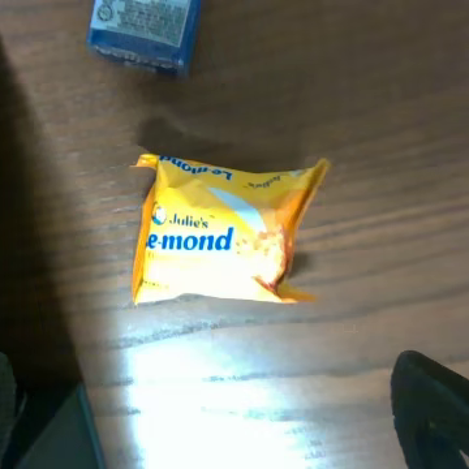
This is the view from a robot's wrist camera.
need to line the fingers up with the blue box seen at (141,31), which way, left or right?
Left

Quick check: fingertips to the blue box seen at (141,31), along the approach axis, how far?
9.9 centimeters

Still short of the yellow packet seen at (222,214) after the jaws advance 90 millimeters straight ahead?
No

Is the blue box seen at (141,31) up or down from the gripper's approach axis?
Up

